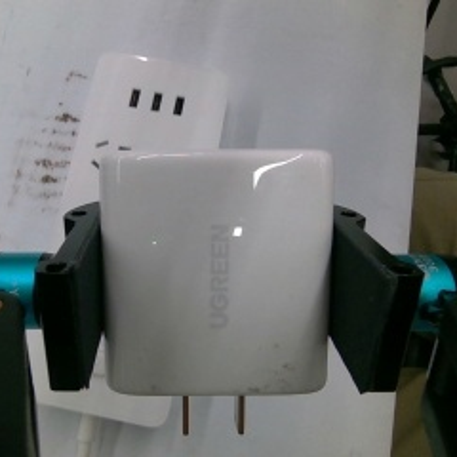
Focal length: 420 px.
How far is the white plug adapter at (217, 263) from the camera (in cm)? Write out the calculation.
True span ~ 5.2 cm
Edges: (217, 151), (217, 393)
Span in the image = 393 - 151 = 242 px
Depth = focal length * true span / span in the image = 420 * 5.2 / 242 = 9.0 cm
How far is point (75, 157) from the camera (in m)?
0.250
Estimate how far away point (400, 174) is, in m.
0.275
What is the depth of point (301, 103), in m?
0.286
